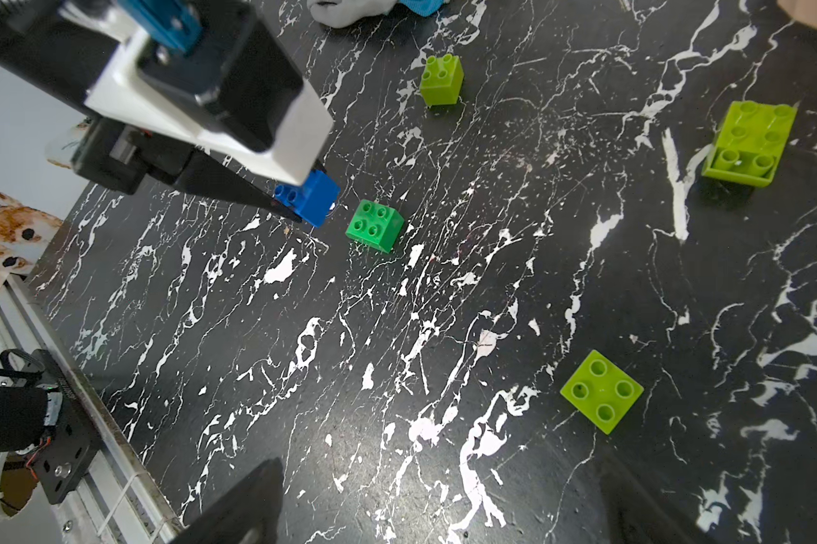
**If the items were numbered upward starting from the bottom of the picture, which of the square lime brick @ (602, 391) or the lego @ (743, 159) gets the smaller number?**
the square lime brick

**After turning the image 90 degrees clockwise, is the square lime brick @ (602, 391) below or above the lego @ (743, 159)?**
above

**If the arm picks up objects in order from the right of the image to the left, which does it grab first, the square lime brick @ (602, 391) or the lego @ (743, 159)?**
the lego

